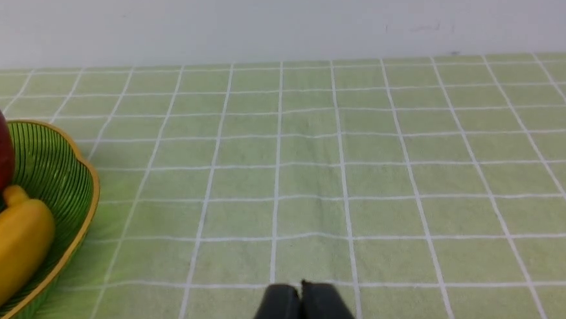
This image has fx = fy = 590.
Q: Which has more distance from the camera: pixel x=115, y=259 or pixel x=458, y=61?
[1] pixel x=458, y=61 [2] pixel x=115, y=259
A: 1
Q: Which object lies further away from the lens, pixel x=39, y=239 or pixel x=533, y=47?
[1] pixel x=39, y=239 [2] pixel x=533, y=47
A: 2
Q: Camera distance of pixel x=515, y=274?
[1] 6.7 inches [2] 24.7 inches [3] 12.9 inches
A: 3
Q: What distance is pixel x=19, y=134 from the camera at?
[1] 32.0 inches [2] 15.8 inches
A: 2
